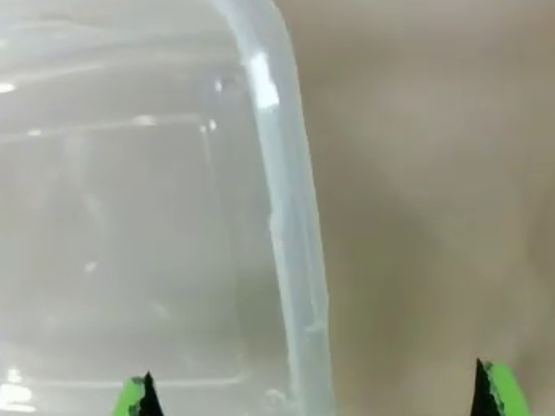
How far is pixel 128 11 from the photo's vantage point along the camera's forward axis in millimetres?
202

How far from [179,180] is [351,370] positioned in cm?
9.9

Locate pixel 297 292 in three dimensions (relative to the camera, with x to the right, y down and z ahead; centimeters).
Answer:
(0.7, 3.2, 21.6)

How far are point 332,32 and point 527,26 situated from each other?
67 mm

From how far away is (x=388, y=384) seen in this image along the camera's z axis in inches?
8.62

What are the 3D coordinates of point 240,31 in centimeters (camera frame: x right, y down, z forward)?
(-1.3, -6.2, 19.7)

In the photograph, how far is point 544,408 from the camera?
209mm

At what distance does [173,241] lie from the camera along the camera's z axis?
0.22 meters

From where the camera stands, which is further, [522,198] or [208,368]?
[208,368]

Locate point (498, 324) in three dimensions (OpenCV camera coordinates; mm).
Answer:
(83, 43, 204)

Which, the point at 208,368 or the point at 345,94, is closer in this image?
the point at 345,94

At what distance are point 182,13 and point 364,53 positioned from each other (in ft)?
0.22

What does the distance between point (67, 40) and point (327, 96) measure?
0.10 m

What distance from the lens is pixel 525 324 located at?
202mm

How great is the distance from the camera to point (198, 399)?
0.24 meters

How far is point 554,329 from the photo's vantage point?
0.20 m

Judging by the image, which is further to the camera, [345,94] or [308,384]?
[308,384]

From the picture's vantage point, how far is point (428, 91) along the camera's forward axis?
0.19 meters

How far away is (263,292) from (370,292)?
41 mm

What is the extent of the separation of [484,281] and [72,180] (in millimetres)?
164

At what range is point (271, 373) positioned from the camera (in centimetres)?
22.7
